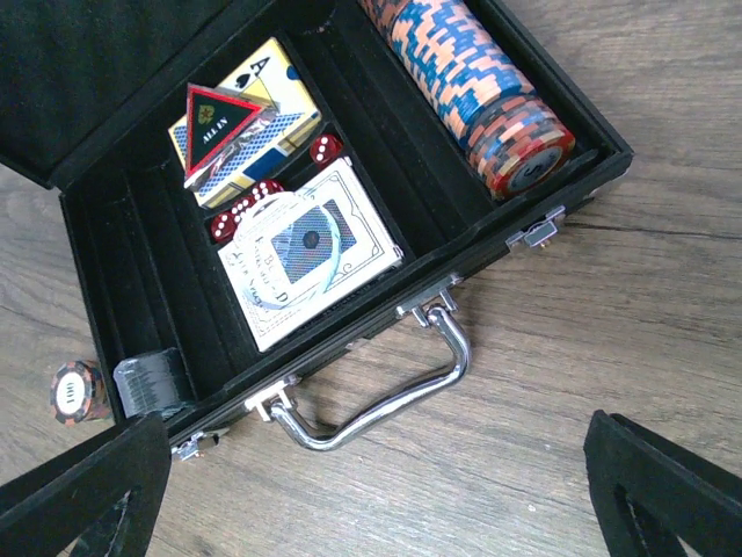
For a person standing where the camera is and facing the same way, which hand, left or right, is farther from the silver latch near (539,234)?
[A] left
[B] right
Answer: [A]
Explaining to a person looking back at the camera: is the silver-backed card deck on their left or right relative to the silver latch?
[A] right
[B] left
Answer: [A]
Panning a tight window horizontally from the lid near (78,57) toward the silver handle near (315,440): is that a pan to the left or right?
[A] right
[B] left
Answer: [A]
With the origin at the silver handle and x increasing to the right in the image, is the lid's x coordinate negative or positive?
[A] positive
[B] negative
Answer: [B]
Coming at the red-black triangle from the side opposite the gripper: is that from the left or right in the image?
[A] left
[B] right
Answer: [A]
